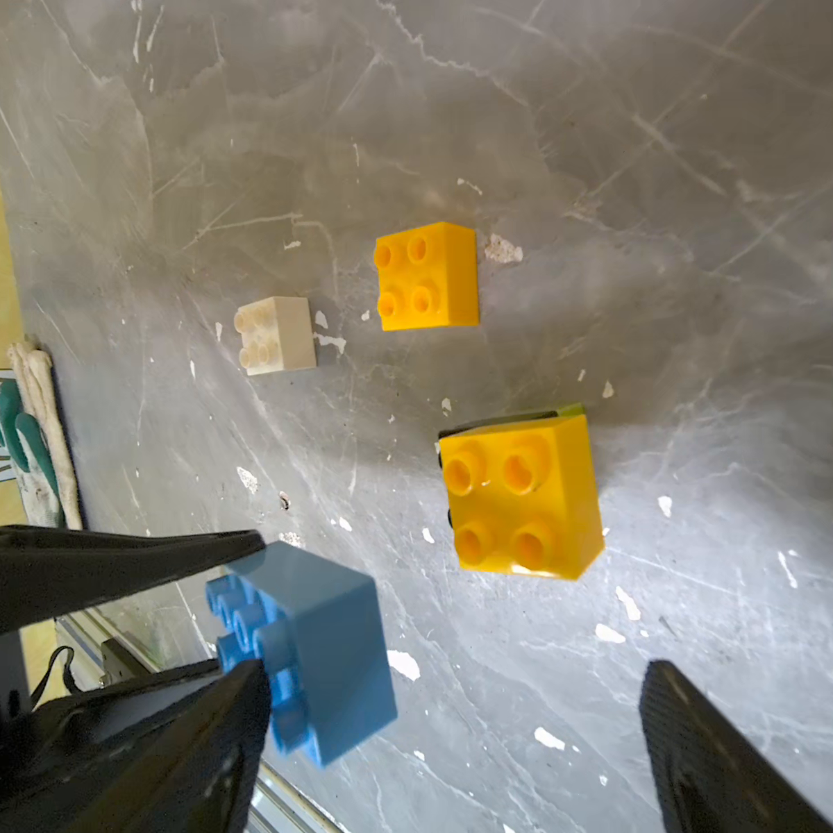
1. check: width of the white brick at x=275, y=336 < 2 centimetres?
No
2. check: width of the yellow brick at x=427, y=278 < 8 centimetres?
Yes
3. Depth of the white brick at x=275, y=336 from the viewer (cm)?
Approximately 21.9 centimetres.
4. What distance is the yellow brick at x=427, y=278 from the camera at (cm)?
Depth: 16.2 centimetres.
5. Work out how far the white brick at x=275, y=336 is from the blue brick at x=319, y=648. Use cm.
Just about 15.7 centimetres.
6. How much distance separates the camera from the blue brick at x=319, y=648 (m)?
0.095 metres.
